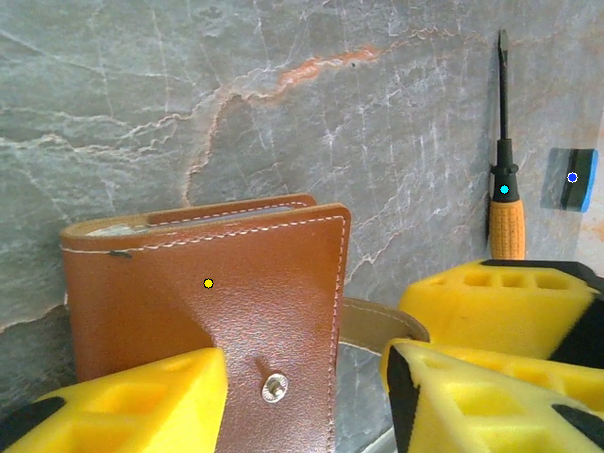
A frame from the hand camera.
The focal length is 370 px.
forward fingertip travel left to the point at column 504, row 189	16.6 centimetres
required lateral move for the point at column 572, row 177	right
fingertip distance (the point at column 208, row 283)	3.2 centimetres
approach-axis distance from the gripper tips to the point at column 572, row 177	32.6 centimetres
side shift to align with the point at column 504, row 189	right by 13.5 centimetres
